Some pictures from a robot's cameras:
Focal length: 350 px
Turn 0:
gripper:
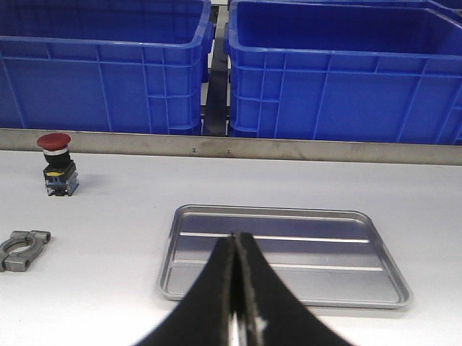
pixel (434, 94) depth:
0.535 metres.
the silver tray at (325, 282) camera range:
0.351 metres.
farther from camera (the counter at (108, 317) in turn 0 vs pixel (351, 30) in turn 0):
Pixel (351, 30) in turn 0.
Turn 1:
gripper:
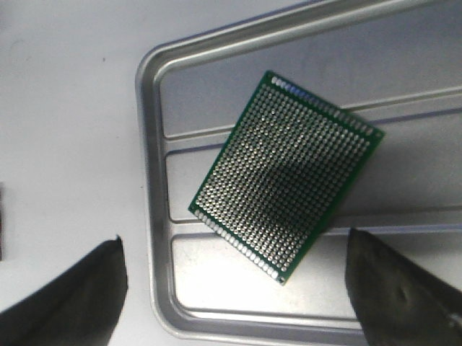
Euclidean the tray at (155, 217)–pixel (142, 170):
0.028 metres.
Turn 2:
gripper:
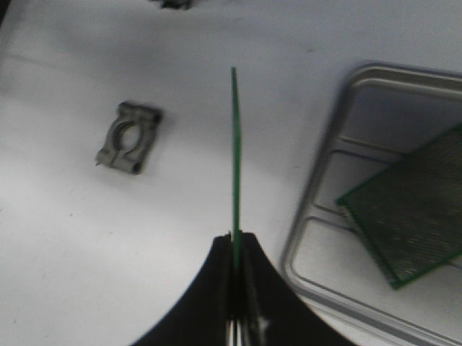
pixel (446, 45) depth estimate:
0.214 metres.
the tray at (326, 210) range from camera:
0.224 metres.
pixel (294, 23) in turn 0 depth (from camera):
0.771 metres.
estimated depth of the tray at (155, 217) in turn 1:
0.191 metres.
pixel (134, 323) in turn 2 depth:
0.267 metres.
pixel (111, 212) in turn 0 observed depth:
0.444 metres.
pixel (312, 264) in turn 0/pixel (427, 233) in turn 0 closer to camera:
Pixel (312, 264) in turn 0.
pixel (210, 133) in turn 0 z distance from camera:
0.594 metres.
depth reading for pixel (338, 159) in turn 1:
0.156 metres.
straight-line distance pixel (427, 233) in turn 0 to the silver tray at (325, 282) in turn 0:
0.168 metres.
